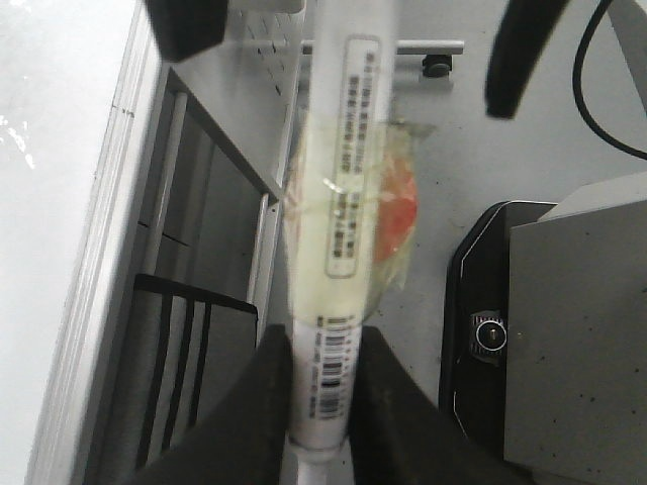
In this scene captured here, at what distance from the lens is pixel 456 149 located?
1112 mm

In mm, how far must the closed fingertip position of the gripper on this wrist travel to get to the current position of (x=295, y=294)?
25

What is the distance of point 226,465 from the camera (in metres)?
0.064

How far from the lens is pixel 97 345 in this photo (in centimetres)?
24.4

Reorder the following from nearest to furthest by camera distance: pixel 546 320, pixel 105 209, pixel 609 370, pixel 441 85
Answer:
1. pixel 105 209
2. pixel 609 370
3. pixel 546 320
4. pixel 441 85

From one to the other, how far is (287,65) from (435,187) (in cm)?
49.9

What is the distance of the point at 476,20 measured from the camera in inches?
46.74

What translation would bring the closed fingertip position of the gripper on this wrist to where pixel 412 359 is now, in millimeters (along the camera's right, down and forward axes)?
(178, 242, 887)

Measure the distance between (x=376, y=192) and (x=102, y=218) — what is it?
20.1cm

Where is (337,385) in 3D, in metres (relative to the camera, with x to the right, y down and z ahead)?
(0.003, 0.033, 0.102)

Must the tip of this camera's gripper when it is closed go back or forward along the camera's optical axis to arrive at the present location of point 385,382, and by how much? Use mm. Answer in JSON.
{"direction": "back", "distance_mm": 29}

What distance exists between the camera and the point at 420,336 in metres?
1.012

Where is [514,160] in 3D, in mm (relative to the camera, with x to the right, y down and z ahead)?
(412, -135, 1087)

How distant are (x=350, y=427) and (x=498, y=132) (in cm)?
109.9

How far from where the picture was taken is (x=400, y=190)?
0.311 ft

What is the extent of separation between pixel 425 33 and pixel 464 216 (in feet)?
1.511

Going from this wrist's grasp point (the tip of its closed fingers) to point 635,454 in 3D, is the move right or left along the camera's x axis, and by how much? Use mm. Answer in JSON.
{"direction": "right", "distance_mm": 307}

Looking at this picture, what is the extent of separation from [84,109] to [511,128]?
3.340 feet

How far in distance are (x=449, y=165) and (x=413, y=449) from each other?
1.079 meters

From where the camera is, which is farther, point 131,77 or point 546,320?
point 546,320

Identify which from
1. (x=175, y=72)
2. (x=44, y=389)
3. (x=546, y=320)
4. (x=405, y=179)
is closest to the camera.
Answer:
(x=405, y=179)

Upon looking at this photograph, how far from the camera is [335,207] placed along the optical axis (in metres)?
0.093

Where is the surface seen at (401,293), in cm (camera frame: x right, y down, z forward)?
(16.2, 14.9, 104.0)

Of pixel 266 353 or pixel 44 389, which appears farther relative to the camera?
pixel 44 389

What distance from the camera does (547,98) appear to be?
111.6 cm

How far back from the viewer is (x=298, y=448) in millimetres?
104

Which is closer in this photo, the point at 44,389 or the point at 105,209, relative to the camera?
the point at 44,389
